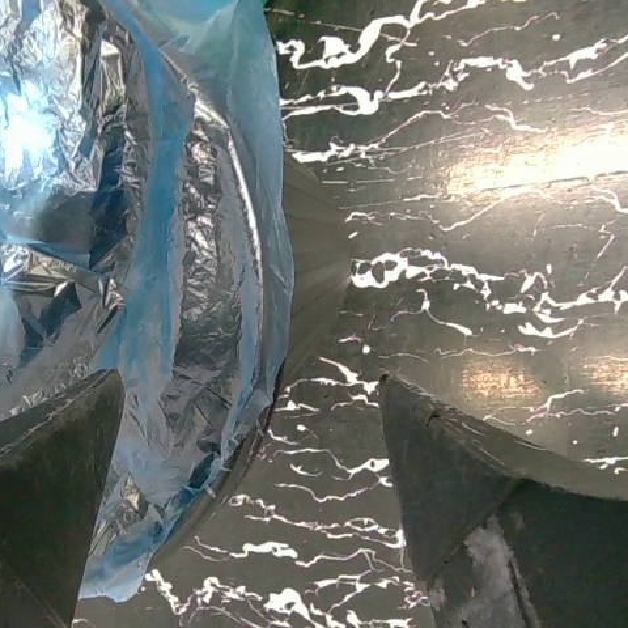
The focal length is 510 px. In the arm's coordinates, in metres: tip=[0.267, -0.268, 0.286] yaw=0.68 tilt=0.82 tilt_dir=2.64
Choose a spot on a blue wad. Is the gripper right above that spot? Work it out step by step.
Blue wad: at (59, 173)
Going straight down, the gripper lands at: (251, 382)
Gap right in the picture ≈ -0.063 m
Gap up in the picture ≈ 0.062 m
Picture right, in the arm's axes = (cos(yaw), sin(yaw)) = (cos(0.68), sin(0.68)) = (0.778, 0.629)
Picture up, in the arm's axes = (-sin(yaw), cos(yaw)) = (-0.629, 0.778)
Move = gap right · picture right + gap up · picture up = -0.063 · (0.778, 0.629) + 0.062 · (-0.629, 0.778) = (-0.088, 0.009) m
New position = tip + move = (0.267, -0.268) + (-0.088, 0.009) = (0.179, -0.259) m
Length of the move = √((-0.088)² + 0.009²) = 0.088 m
Lined up (within 0.02 m)? 0.088 ≥ 0.02, so no
